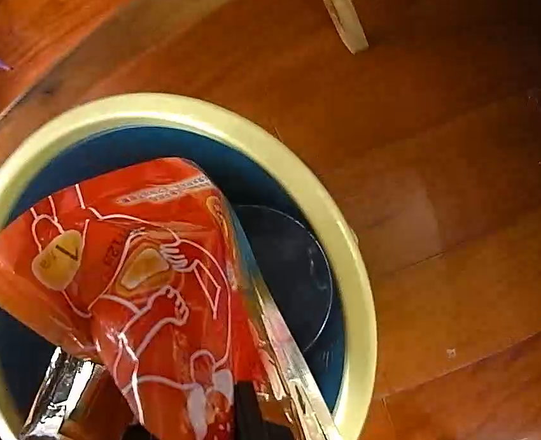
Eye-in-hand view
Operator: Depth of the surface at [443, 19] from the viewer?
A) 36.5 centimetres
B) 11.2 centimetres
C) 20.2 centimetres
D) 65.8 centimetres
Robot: A) 36.5 centimetres
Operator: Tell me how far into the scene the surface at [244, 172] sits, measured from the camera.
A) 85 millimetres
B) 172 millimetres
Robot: B) 172 millimetres
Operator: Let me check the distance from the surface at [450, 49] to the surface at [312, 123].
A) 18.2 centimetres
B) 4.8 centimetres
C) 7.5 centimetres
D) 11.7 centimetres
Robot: A) 18.2 centimetres
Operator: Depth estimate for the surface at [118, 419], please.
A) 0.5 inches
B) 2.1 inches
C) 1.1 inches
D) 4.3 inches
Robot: D) 4.3 inches
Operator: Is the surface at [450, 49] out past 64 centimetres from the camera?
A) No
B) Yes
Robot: A) No
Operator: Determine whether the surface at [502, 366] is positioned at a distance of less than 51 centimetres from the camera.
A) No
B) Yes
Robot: B) Yes
